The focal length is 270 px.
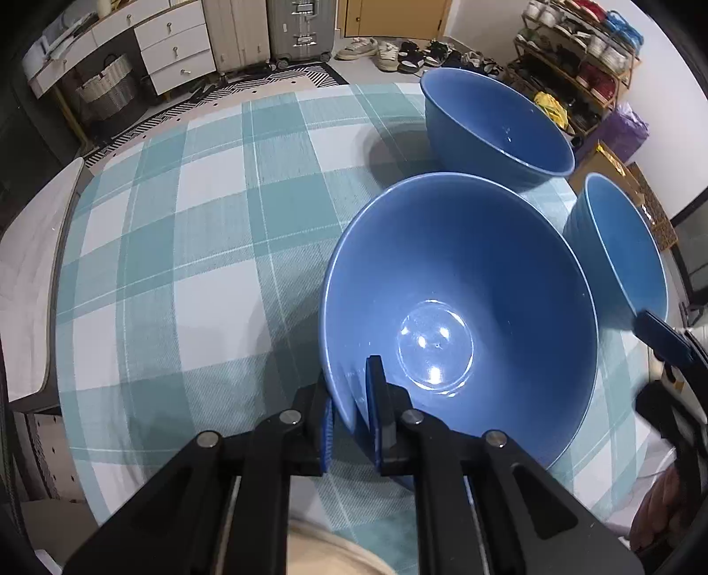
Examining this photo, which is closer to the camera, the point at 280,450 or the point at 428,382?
the point at 280,450

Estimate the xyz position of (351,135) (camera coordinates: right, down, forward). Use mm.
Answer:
(-1, -172, 262)

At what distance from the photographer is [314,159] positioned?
0.24 metres

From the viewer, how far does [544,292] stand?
0.15m

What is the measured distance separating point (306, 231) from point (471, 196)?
0.13 metres

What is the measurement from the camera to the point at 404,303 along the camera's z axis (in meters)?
0.17

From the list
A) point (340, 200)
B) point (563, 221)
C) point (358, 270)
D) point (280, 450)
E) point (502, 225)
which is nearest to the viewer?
point (280, 450)

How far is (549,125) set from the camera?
19.7cm

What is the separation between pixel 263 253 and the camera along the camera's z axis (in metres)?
0.21

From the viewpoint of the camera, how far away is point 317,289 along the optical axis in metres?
0.20

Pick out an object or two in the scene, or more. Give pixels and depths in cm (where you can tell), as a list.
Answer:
- shoe rack (575, 67)
- striped rug (248, 91): 97.2 cm
- checked teal-and-white cloth (186, 230): 20.9 cm

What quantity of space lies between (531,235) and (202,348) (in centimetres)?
24.2

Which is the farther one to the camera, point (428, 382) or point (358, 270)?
point (428, 382)

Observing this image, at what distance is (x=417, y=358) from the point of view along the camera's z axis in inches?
6.57

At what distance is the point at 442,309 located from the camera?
0.18 metres

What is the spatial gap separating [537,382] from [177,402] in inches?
10.03

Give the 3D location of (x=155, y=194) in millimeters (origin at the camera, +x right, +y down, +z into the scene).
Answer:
(-212, -106, 221)

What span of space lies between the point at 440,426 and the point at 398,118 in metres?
0.33
